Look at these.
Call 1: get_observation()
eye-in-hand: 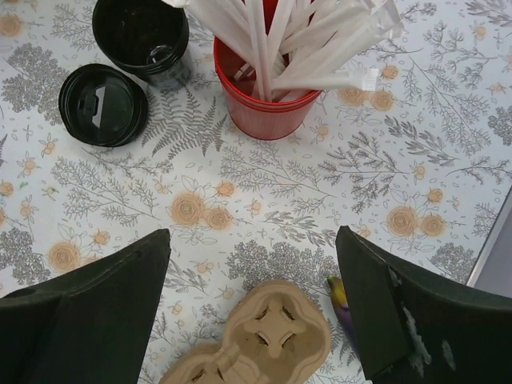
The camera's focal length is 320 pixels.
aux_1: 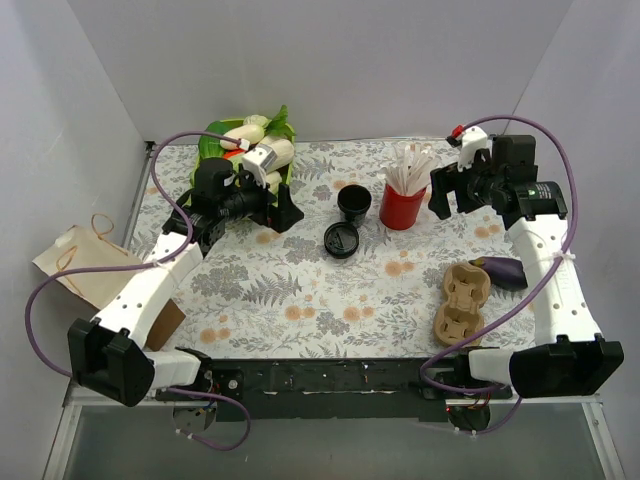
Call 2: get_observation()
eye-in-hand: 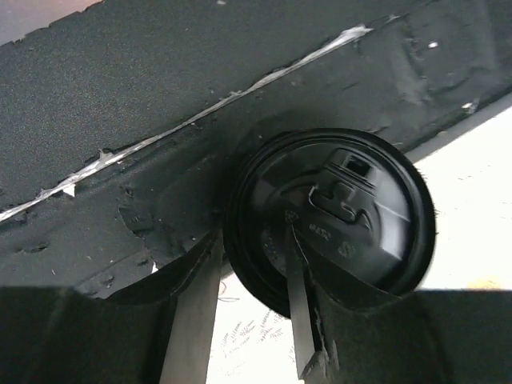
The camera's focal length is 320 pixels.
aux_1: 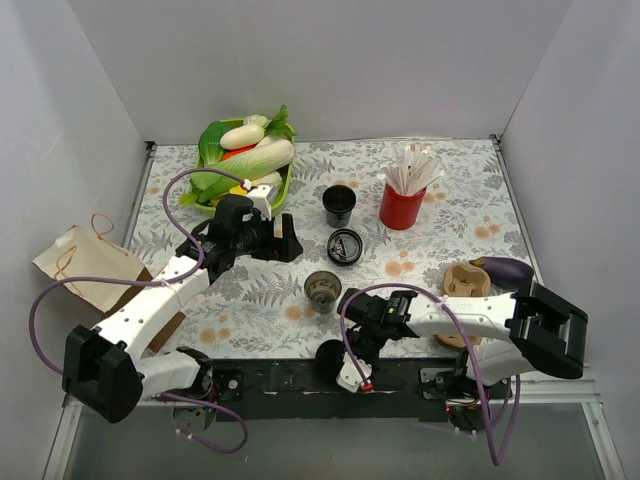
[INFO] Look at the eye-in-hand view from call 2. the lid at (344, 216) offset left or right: Right 43mm
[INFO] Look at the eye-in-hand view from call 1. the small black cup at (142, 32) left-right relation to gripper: Left
